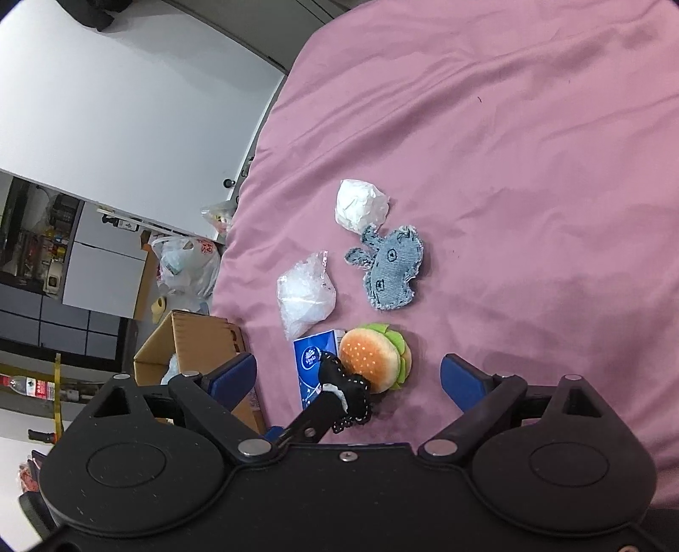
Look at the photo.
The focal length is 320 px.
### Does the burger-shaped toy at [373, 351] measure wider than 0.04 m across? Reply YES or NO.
YES

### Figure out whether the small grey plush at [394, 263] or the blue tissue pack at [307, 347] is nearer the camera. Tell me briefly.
Going with the small grey plush.

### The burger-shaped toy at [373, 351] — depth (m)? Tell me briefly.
Somewhere near 0.201 m.

